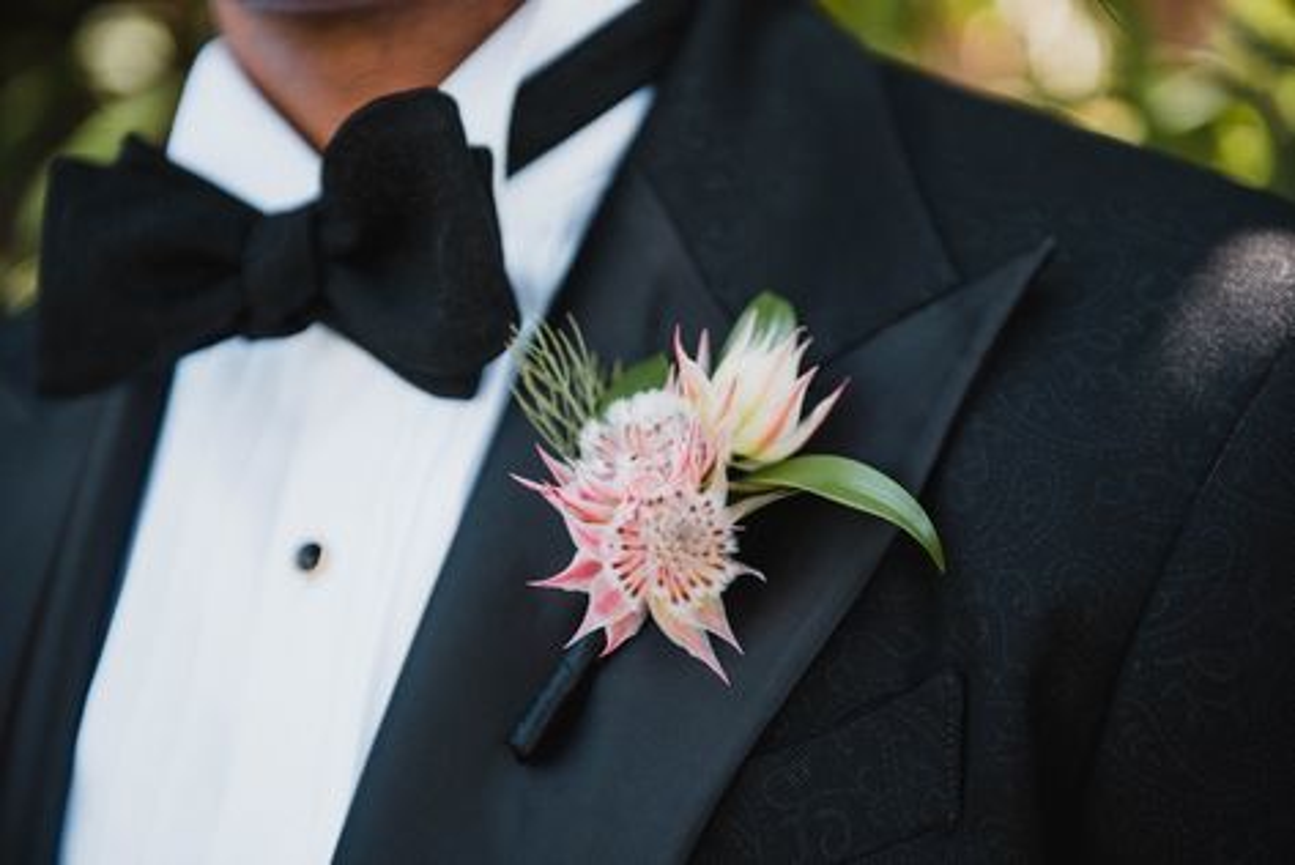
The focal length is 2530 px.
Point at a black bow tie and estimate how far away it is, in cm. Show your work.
Pixel: (280, 266)
Edges: (45, 277), (494, 239)
Apparent size = sqrt((494 - 45)**2 + (277 - 239)**2) = 451 px
Physical size ~ 12.4 cm
Distance from the camera = focal length * physical size / apparent size = 2530 * 12.4 / 451 = 69.6 cm
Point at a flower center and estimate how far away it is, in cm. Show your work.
Pixel: (674, 546)
Edges: (617, 567), (729, 524)
Apparent size = sqrt((729 - 617)**2 + (567 - 524)**2) = 120 px
Physical size ~ 2.9 cm
Distance from the camera = focal length * physical size / apparent size = 2530 * 2.9 / 120 = 61.1 cm
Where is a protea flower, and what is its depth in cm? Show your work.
Pixel: (650, 524)
Edges: (631, 398), (724, 680)
Apparent size = sqrt((724 - 631)**2 + (680 - 398)**2) = 297 px
Physical size ~ 7.1 cm
Distance from the camera = focal length * physical size / apparent size = 2530 * 7.1 / 297 = 60.5 cm
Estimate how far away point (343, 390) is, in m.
0.71
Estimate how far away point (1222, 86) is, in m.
0.86
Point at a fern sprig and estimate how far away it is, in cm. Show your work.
Pixel: (559, 384)
Edges: (551, 327), (568, 458)
Apparent size = sqrt((568 - 551)**2 + (458 - 327)**2) = 132 px
Physical size ~ 3.4 cm
Distance from the camera = focal length * physical size / apparent size = 2530 * 3.4 / 132 = 65.2 cm
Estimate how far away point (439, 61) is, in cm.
71.3
